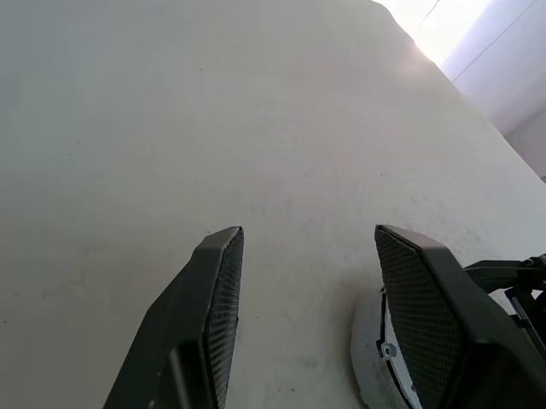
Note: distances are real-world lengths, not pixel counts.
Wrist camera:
Operator: Measure the straight-line distance from the point at (322,250) to the point at (454,225).
Robot: ~0.161 m
Operator: Who's closer to the camera, the point at (315,210) or the point at (352,343)?
Robot: The point at (352,343)
Operator: Say how far the point at (296,385) is from the point at (492,22).
Robot: ~1.242 m
Operator: What's the z-distance of the point at (296,385) from the camera?
Robot: ~0.143 m
Operator: How far does the camera sit from the point at (492,22)?
Robot: ~0.995 m
Operator: What distance is there between the point at (458,283) and the point at (352,343)?
Robot: ~0.117 m
Operator: Under 0.1 m from the camera, the point at (458,283)?
Robot: Yes
